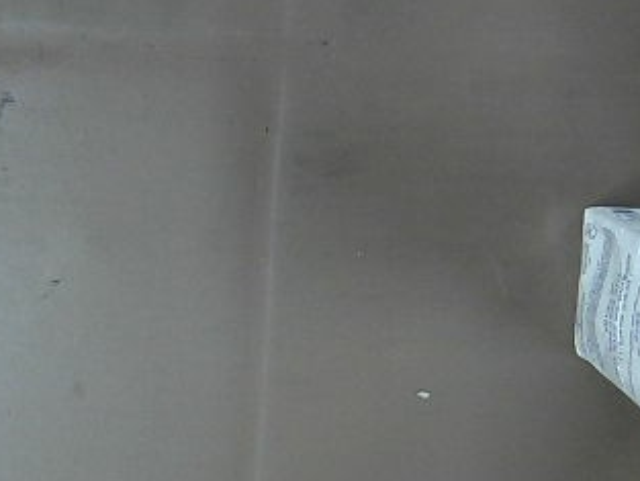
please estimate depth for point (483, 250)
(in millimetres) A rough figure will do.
437
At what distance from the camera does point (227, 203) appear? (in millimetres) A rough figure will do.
421
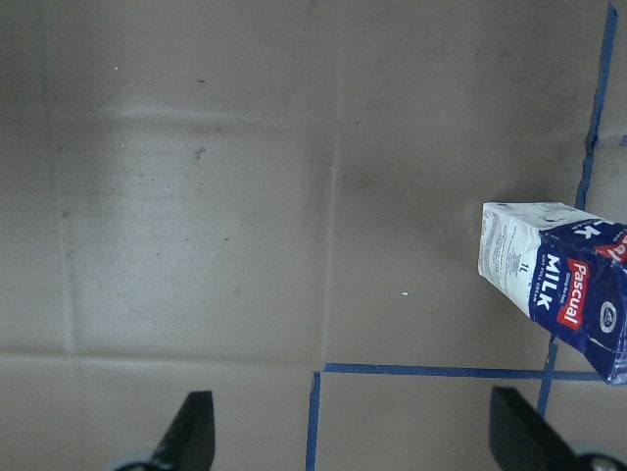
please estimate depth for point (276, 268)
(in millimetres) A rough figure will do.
431
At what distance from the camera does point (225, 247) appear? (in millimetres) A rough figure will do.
425
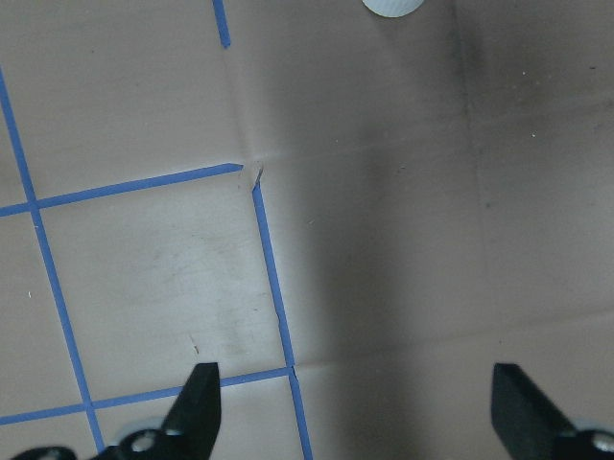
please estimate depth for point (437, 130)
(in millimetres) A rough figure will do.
469
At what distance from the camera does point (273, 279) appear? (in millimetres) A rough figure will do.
491
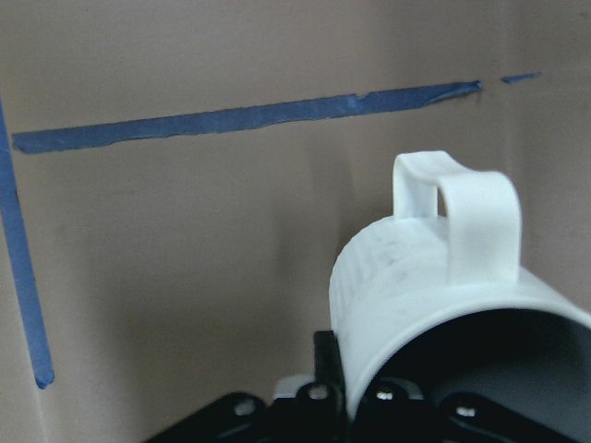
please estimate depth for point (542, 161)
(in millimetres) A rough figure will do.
218
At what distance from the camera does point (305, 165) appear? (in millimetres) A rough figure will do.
213
